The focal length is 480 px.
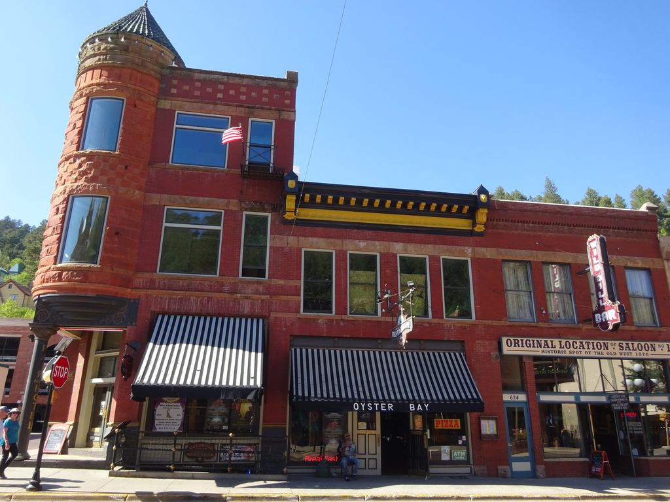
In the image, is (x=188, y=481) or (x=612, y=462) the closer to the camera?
(x=188, y=481)

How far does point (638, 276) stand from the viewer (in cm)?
1997

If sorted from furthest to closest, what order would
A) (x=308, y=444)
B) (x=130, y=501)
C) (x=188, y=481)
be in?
(x=308, y=444) → (x=188, y=481) → (x=130, y=501)

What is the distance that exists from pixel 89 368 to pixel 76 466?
3.98 meters

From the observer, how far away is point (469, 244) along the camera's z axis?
18.9 m

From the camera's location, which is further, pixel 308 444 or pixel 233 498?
pixel 308 444

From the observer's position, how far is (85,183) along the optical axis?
1650 centimetres

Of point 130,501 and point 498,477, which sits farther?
point 498,477

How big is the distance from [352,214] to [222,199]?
488cm

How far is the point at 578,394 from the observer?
17703 millimetres

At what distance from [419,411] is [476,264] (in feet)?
21.0

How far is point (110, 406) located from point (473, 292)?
13395 millimetres

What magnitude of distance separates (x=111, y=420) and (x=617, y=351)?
18.0 m

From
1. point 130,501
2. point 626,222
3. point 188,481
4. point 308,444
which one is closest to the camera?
point 130,501

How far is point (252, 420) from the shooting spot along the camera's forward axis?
615 inches

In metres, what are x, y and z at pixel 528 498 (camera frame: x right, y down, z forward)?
(5.31, 6.78, 13.23)

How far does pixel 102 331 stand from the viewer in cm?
1723

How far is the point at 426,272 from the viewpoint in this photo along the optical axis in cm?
1836

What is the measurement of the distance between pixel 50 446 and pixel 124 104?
39.6 feet

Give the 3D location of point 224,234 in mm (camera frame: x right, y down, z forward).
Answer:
(-3985, -576, 17359)

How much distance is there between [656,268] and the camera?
20000mm

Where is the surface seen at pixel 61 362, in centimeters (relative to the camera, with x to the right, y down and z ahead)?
(-750, 306, 1327)

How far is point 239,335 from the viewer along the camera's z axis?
51.6 feet
